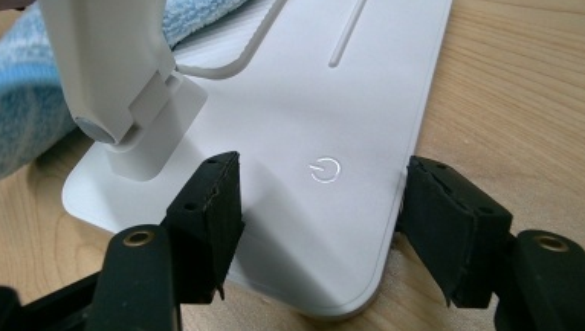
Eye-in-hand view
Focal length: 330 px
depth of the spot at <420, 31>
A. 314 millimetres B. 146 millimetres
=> B
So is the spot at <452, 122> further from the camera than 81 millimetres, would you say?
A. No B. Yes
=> B
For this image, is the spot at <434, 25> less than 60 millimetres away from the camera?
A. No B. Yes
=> A
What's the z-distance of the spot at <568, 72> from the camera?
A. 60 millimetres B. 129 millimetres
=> B
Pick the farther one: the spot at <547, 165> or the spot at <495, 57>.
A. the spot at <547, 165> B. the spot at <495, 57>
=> B
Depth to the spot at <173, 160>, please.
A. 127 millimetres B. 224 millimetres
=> A
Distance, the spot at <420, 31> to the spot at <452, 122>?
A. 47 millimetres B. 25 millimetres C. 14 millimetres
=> A
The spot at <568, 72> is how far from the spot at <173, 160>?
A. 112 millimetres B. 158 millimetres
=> B
